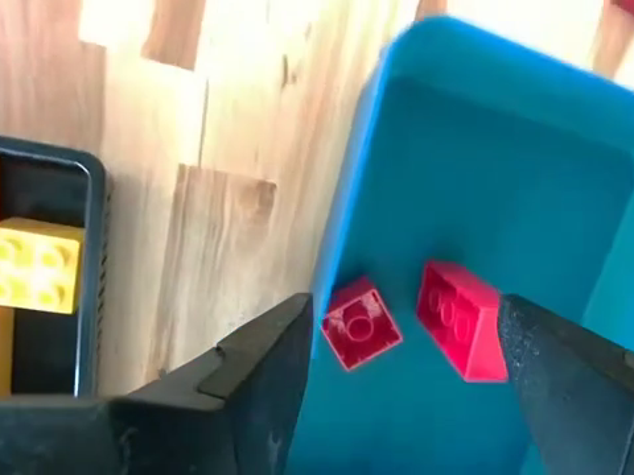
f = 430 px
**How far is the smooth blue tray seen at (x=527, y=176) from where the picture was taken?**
23 cm

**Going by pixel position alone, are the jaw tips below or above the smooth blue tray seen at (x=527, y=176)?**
below

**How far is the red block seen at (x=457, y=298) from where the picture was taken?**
19 cm

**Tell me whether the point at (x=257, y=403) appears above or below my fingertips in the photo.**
below

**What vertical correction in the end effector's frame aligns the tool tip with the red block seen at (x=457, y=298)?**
3 cm down

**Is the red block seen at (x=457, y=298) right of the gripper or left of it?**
right

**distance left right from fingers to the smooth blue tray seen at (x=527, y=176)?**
7 cm right

